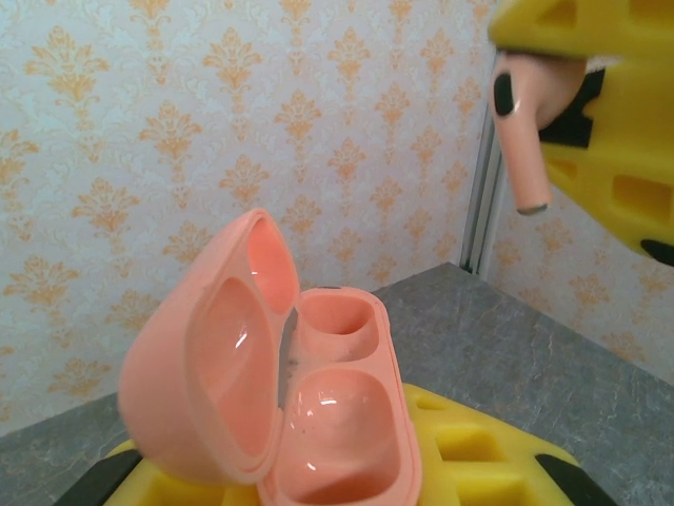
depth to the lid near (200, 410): 4.9 cm
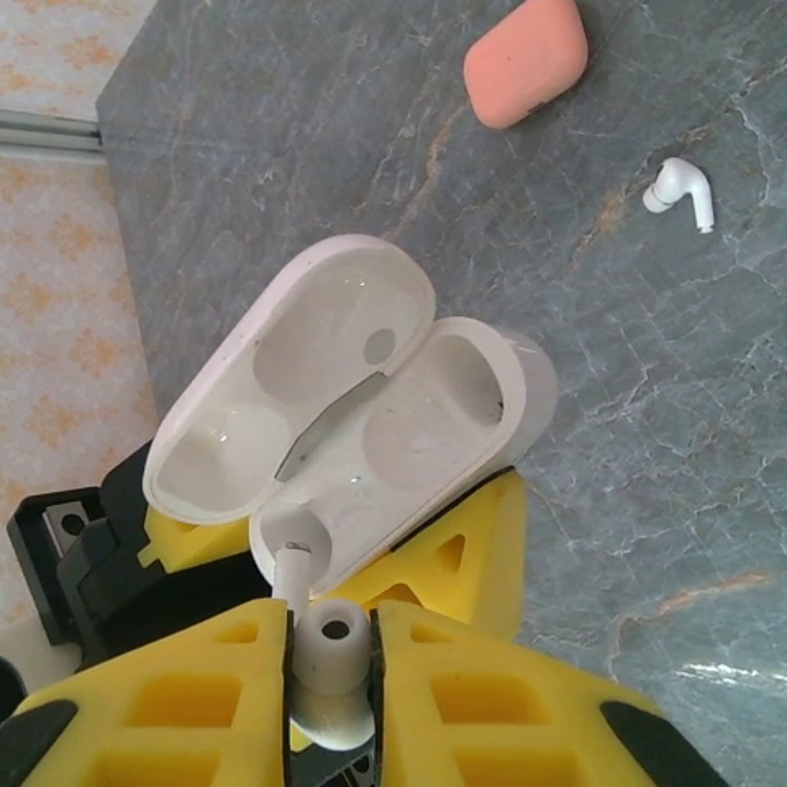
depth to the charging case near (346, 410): 10.4 cm
